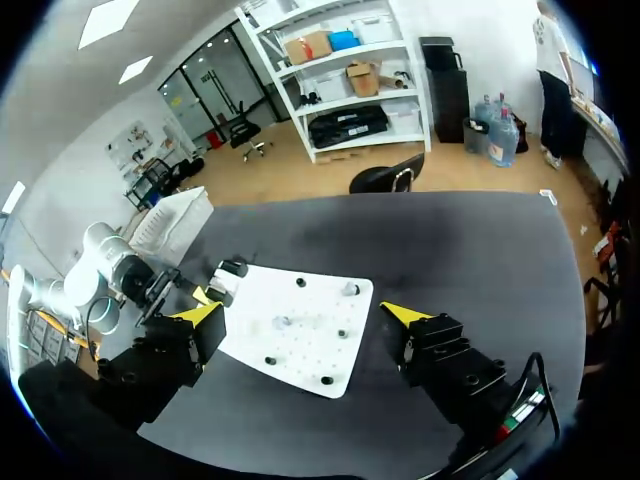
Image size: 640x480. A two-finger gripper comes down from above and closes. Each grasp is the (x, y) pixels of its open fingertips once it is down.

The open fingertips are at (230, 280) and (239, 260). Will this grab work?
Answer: Yes

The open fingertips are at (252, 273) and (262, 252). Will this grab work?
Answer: No

